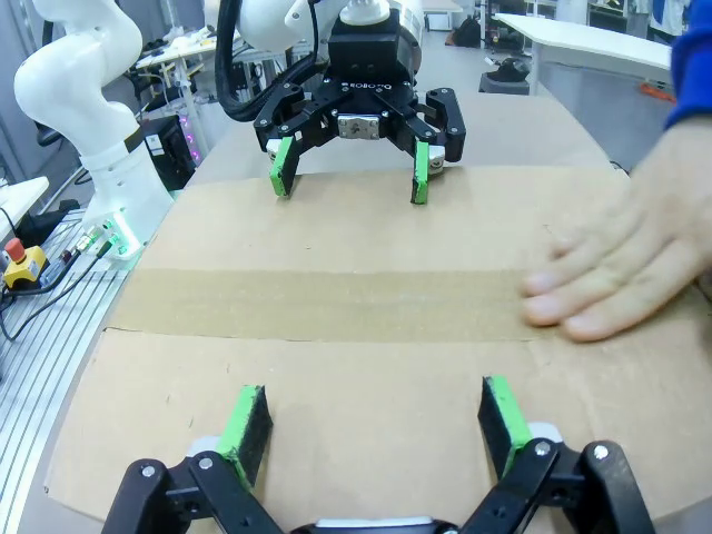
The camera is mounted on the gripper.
The box seen at (368,379) has a depth from the camera of 0.153 m.
The tape strip seen at (323,307) has a depth from the camera of 0.187 m.
The spot at (384,320) has a depth from the camera of 0.187 m.
The spot at (307,516) has a depth from the camera of 0.115 m.
The spot at (503,224) has a depth from the camera of 0.237 m.
The spot at (62,228) has a depth from the camera of 0.730 m.
